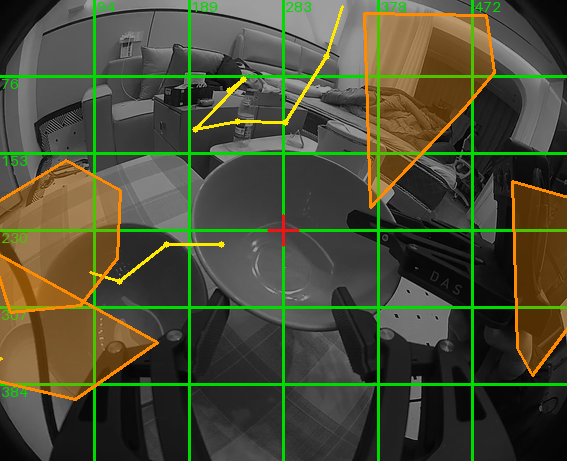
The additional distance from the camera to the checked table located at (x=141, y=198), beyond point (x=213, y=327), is 9.6 in.
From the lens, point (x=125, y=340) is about 6.3 in away.
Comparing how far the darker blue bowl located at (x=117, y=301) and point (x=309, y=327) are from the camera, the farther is the darker blue bowl located at (x=117, y=301).
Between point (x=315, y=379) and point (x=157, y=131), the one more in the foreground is point (x=315, y=379).
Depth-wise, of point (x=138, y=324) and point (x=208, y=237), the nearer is point (x=208, y=237).
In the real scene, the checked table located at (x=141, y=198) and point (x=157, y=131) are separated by 31.5 in, point to point.
